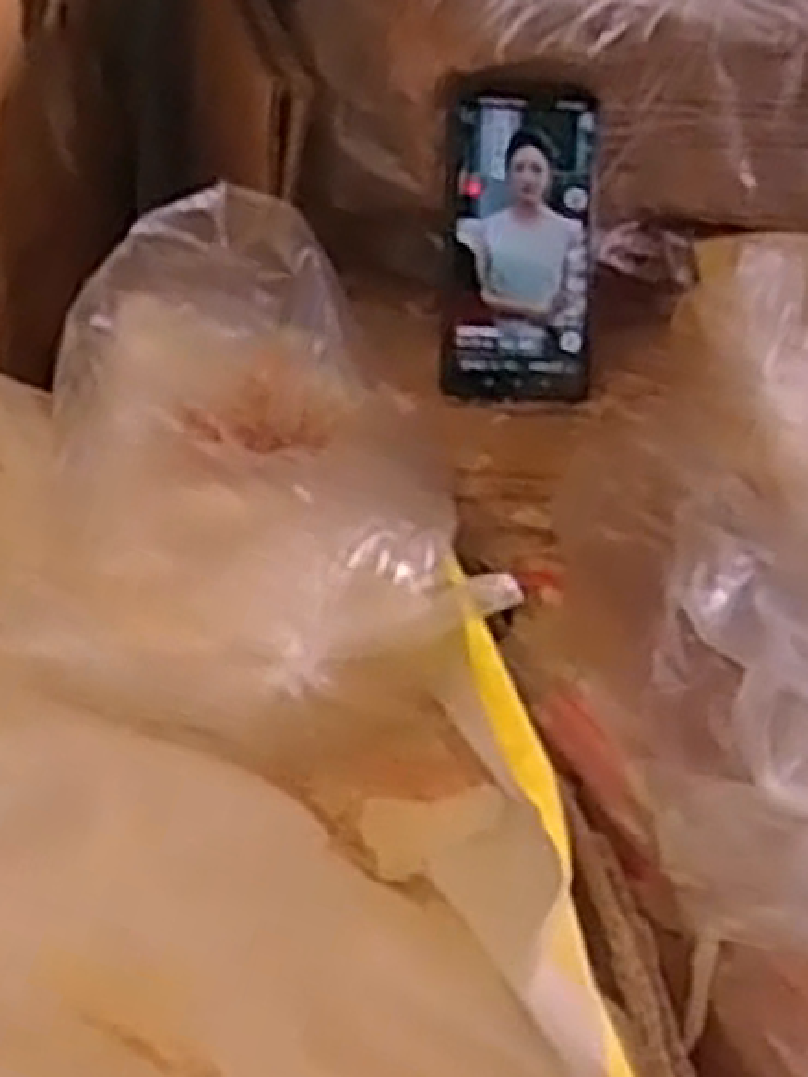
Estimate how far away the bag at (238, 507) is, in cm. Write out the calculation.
Edge pixels: (128, 234), (406, 712)
Physical span across the view: about 23.8 cm
Span in the image = sqrt((406 - 128)^2 + (712 - 234)^2) = 553 px
Focal length: about 1460 px
Depth = focal length * physical span / span in the image = 1460 * 23.8 / 553 = 62.8 cm
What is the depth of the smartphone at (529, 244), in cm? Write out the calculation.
Edge pixels: (525, 89), (513, 401)
Physical span across the view: about 15.7 cm
Span in the image = sqrt((525 - 513)^2 + (401 - 89)^2) = 312 px
Depth = focal length * physical span / span in the image = 1460 * 15.7 / 312 = 73.5 cm
